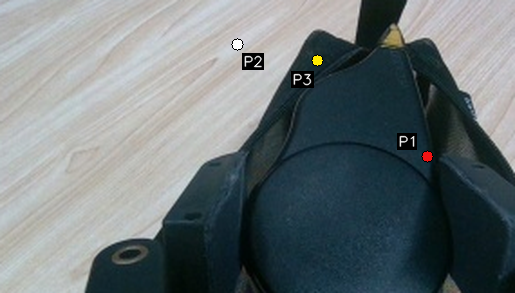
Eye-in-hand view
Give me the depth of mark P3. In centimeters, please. 16.3 cm
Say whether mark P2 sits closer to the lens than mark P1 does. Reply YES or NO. NO
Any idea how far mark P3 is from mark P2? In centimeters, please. 12.2 cm
